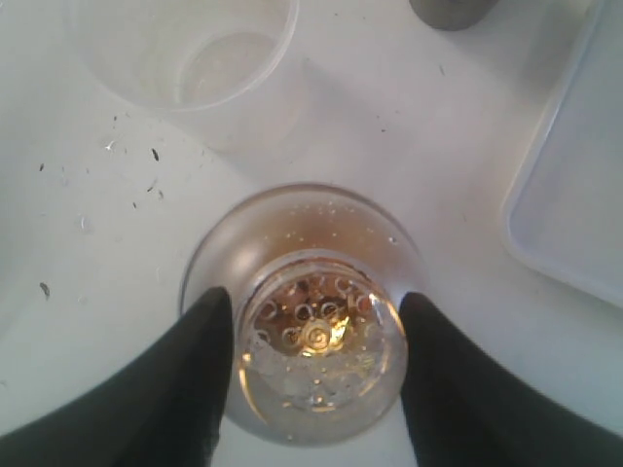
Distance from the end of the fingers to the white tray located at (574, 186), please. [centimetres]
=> approx 26.0 cm
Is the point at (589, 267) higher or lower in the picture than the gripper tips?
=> The point at (589, 267) is higher in the picture.
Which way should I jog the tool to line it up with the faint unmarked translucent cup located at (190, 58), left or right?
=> Left!
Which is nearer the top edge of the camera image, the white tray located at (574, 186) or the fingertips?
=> The white tray located at (574, 186) is nearer the top of the camera image than the fingertips.
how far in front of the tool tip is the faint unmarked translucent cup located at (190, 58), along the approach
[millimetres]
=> The faint unmarked translucent cup located at (190, 58) is 244 mm ahead.
